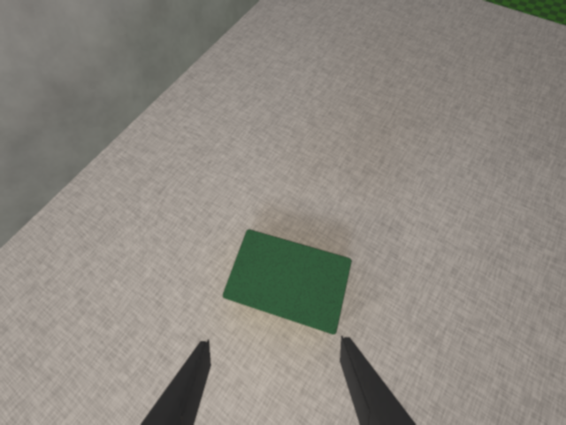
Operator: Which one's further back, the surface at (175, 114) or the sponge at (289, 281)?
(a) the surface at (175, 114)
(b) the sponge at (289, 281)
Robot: (a)
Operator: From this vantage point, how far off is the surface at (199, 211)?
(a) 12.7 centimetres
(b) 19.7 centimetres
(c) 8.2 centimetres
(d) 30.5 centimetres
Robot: (d)
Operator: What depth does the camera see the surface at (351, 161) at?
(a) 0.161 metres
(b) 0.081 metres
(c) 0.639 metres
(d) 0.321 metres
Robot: (d)
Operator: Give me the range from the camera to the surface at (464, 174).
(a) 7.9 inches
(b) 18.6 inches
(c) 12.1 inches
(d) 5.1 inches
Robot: (c)
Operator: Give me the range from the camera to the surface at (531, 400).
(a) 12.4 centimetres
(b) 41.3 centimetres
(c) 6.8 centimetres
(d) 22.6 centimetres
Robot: (d)
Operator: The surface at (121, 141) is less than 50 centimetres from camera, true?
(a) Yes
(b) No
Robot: (a)
